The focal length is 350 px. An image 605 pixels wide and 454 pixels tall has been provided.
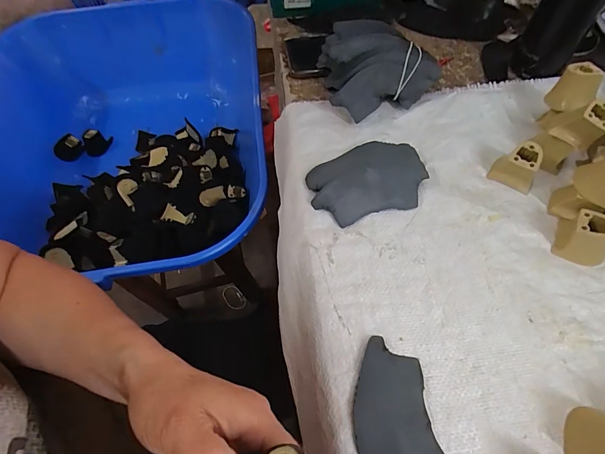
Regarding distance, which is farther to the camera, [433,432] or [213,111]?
[213,111]

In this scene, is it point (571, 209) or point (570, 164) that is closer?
point (571, 209)

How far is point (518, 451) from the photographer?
10.36 inches

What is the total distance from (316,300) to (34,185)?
2.330 ft

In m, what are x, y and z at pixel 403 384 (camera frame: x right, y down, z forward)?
(0.080, 0.125, 0.281)

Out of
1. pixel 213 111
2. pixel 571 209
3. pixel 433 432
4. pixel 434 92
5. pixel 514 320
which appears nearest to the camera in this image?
pixel 433 432

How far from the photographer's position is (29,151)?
718mm

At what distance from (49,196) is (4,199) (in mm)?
79

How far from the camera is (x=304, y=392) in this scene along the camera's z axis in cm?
32.4

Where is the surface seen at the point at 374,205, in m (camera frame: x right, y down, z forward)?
(0.074, -0.022, 0.366)

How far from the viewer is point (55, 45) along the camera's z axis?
2.400 ft

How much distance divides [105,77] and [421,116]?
0.71 meters

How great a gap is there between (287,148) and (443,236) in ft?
0.67

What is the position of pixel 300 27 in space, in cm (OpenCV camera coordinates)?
(-0.3, -30.5, 54.0)

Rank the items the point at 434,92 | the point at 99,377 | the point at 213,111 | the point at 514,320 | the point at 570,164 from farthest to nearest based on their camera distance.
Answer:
the point at 213,111 > the point at 434,92 > the point at 570,164 > the point at 514,320 > the point at 99,377

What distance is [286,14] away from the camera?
21.58 inches

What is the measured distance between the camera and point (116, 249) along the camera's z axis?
527 mm

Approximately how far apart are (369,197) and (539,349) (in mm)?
198

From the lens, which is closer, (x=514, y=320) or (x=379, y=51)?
(x=514, y=320)

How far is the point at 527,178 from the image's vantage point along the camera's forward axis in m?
0.37

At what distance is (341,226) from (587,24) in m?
0.38

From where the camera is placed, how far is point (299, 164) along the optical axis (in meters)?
0.41

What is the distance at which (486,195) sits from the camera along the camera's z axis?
37.8 cm
